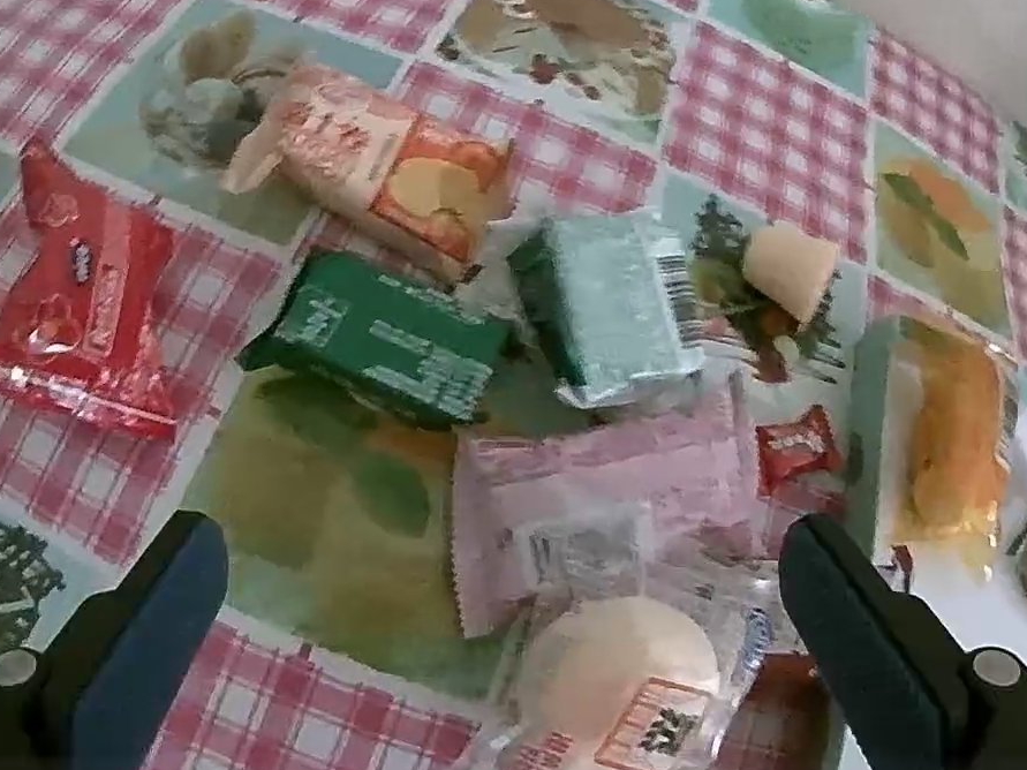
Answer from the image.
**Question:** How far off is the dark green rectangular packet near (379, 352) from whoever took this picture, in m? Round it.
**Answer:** 0.22 meters

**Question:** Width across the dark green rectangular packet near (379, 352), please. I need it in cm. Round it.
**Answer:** 4 centimeters

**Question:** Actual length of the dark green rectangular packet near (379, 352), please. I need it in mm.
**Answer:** 72 millimeters

